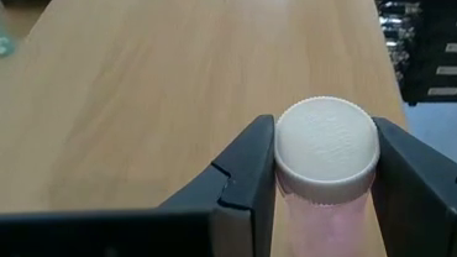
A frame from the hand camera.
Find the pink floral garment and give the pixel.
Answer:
no pink floral garment visible
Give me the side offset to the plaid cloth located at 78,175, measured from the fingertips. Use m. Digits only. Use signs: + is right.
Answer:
not in the image
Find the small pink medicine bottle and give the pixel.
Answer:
321,177
